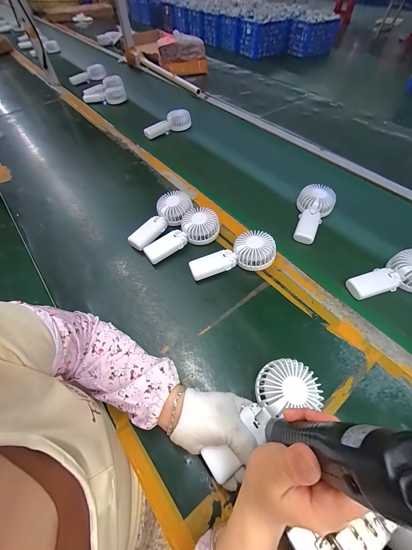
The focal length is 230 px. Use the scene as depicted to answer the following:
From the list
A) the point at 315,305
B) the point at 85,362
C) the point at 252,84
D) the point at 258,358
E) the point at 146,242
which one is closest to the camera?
the point at 85,362

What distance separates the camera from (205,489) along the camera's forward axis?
0.988 feet

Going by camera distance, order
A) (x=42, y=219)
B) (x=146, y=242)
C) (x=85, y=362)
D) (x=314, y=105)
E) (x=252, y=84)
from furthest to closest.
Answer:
(x=252, y=84) → (x=314, y=105) → (x=42, y=219) → (x=146, y=242) → (x=85, y=362)

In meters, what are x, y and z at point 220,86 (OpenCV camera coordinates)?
(0.065, -0.856, 1.048)

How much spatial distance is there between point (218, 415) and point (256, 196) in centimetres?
62.0

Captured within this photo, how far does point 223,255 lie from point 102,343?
27.2cm

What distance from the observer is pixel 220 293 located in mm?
466

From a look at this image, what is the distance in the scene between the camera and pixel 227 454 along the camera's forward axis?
0.282 metres

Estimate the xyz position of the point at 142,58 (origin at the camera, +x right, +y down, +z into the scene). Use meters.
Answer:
(-0.311, -1.056, 1.123)

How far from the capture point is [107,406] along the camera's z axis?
13.90 inches

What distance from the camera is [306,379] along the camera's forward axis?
1.046 ft

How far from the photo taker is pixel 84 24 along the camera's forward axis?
137.9 centimetres

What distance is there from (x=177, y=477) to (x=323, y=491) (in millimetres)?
221

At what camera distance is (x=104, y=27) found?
1283 mm

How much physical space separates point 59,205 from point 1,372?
1.812ft

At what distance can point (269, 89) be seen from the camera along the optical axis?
1016 millimetres

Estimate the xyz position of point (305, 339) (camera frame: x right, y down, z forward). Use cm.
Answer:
(17.7, 11.5, 41.0)

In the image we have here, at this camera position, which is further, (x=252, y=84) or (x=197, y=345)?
(x=252, y=84)

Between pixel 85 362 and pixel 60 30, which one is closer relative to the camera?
pixel 85 362

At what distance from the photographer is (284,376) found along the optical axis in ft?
1.056

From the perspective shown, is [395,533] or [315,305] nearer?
[395,533]

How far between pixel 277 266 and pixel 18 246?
1.712 meters

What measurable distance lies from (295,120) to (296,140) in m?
0.115
